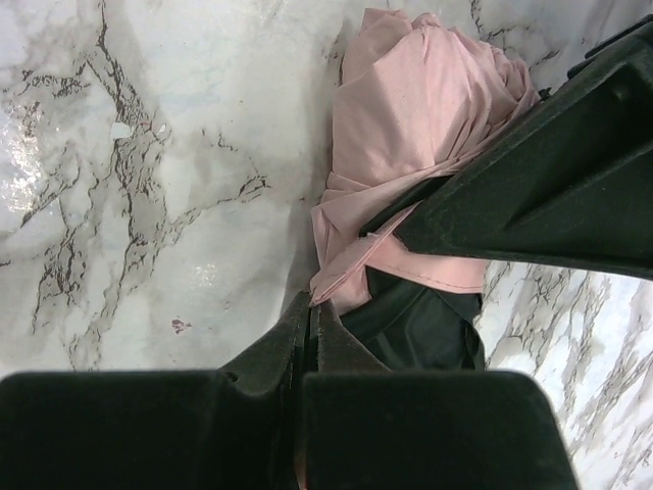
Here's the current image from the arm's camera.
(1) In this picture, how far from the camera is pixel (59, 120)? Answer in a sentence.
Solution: The camera is separated from pixel (59, 120) by 13.0 centimetres.
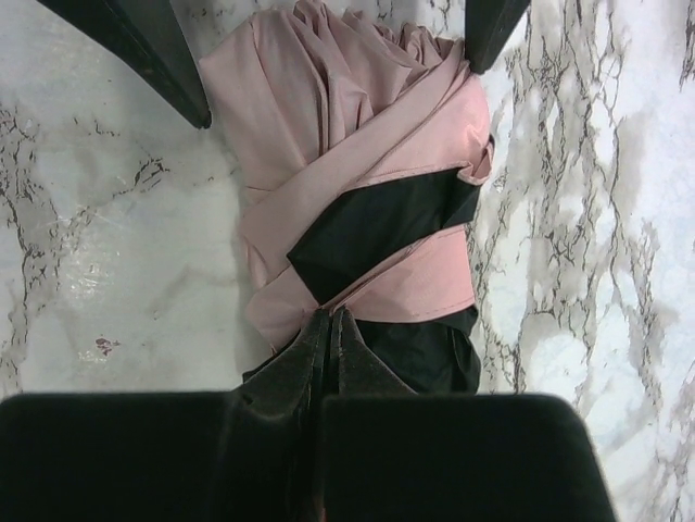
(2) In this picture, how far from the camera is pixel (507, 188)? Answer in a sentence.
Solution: The camera is separated from pixel (507, 188) by 20.3 centimetres.
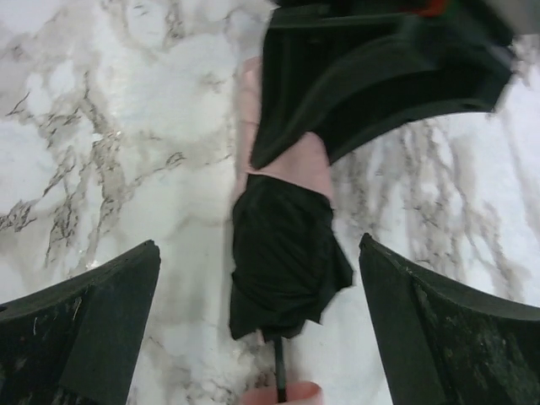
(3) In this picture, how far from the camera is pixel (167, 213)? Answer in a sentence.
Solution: The camera is separated from pixel (167, 213) by 21.7 centimetres.
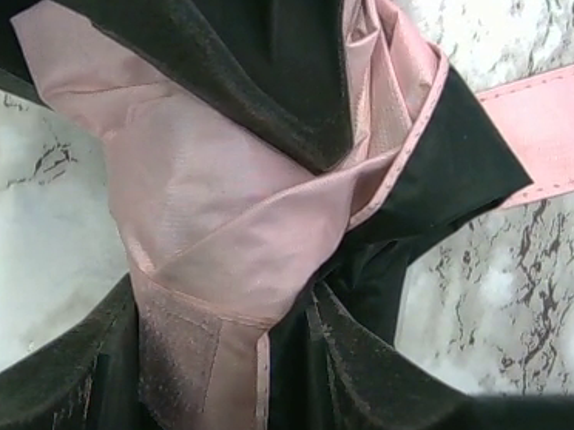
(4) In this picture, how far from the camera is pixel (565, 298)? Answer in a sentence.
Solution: The camera is separated from pixel (565, 298) by 15.7 centimetres.
